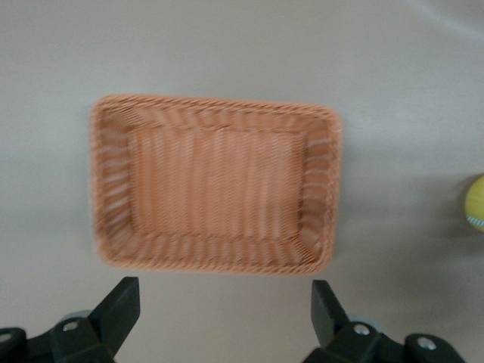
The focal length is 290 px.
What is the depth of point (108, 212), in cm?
42.3
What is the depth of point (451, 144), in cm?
48.0
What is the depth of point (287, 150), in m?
0.46
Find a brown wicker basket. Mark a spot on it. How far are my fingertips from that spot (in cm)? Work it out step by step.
Where the fingertips would meet: pixel (226, 295), depth ≈ 16.4 cm
Brown wicker basket: pixel (215, 185), depth ≈ 46.7 cm
Ahead = object depth − fingertip depth = 46.7 − 16.4 = 30.3 cm
Right of the fingertips ≈ -3.5 cm
Down from the fingertips ≈ -6.1 cm
Distance = √(ahead² + right² + down²) = √(30.3² + (-3.5)² + (-6.1)²) = 31.1 cm
